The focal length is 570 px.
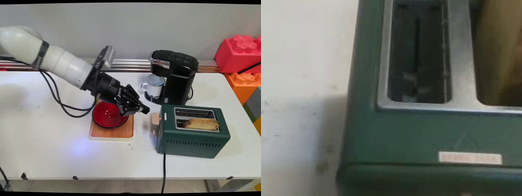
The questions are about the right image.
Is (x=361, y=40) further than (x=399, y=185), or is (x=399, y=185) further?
(x=361, y=40)

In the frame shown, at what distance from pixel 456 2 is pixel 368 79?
0.296ft

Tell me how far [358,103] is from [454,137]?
0.177 feet

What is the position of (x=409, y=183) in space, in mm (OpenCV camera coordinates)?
(8, 41, 268)

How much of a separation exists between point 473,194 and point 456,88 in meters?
0.063

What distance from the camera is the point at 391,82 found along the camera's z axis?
319 mm

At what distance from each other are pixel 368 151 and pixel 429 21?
0.171 m

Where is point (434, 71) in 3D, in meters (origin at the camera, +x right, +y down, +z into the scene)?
(0.033, -0.021, 0.440)

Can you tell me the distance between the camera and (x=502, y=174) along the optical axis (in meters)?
0.267

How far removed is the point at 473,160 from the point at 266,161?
246 millimetres

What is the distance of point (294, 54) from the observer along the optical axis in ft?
1.863

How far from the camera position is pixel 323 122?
50.4 centimetres

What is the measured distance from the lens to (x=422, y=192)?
272 millimetres

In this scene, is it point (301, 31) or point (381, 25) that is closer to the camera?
point (381, 25)

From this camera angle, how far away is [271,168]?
1.530 ft

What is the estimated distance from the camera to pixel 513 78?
1.036ft

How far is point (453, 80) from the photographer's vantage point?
31.2cm

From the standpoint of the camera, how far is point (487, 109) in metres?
0.295

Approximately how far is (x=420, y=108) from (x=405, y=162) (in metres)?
0.036

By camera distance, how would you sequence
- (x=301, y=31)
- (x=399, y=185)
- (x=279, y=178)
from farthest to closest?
(x=301, y=31) > (x=279, y=178) > (x=399, y=185)

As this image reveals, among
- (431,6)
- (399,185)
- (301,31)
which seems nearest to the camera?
(399,185)

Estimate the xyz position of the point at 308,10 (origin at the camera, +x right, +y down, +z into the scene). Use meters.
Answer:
(-0.087, -0.091, 0.617)

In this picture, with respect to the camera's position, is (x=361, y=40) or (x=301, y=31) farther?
(x=301, y=31)
